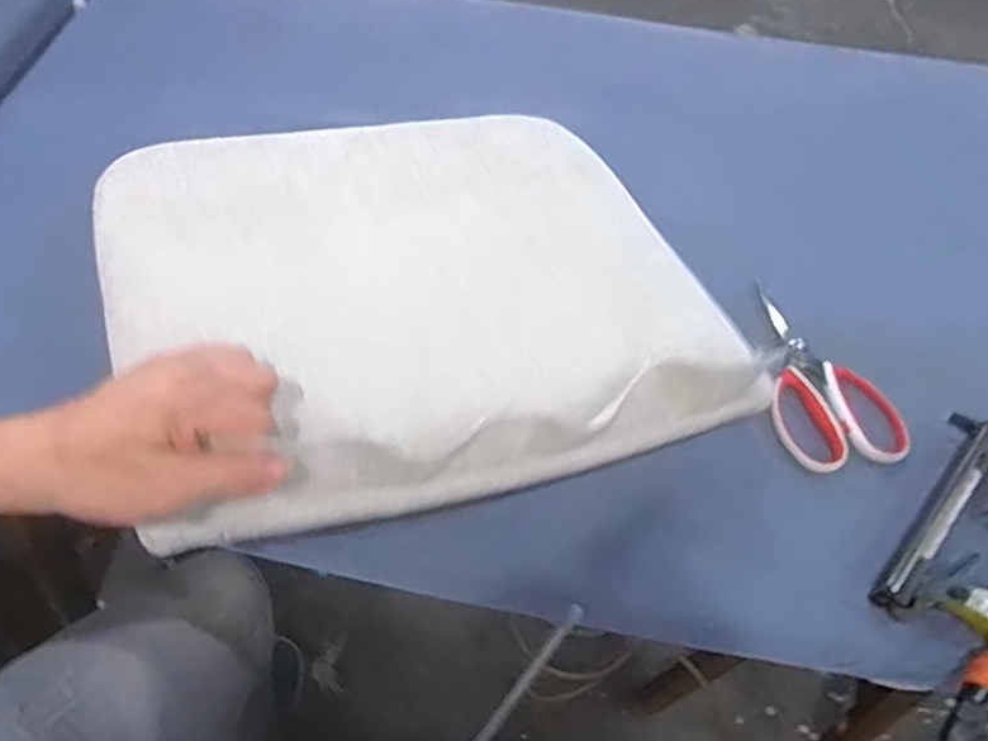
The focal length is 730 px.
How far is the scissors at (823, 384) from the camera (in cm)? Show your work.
Edge pixels: (759, 305), (910, 435)
True span across the line of sight ≈ 16.4 cm
Span in the image = √((910 - 759)² + (435 - 305)²) = 199 px
Distance = focal length × true span / span in the image = 730 × 16.4 / 199 = 60.2 cm
